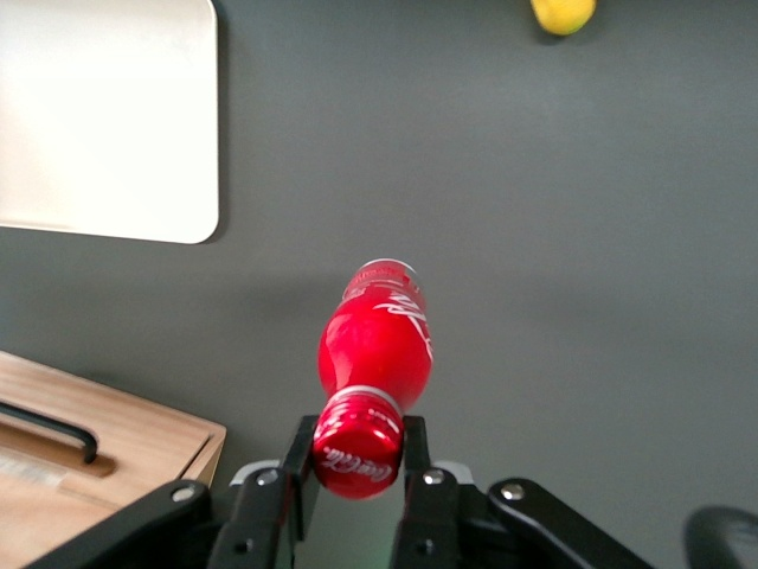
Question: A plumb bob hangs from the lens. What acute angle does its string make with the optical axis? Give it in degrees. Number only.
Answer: 14

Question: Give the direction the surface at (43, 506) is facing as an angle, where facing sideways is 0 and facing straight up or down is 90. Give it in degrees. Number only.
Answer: 16

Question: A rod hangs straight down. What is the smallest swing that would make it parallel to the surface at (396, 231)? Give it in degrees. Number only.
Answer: 90

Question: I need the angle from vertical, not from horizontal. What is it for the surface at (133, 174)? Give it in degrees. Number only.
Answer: 90

